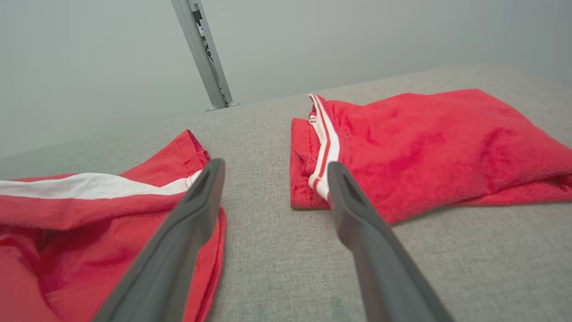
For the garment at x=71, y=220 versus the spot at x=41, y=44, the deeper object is the spot at x=41, y=44.
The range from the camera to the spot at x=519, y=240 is 168mm.
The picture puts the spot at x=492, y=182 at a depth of 188mm.
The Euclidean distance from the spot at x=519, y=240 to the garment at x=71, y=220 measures 313mm.
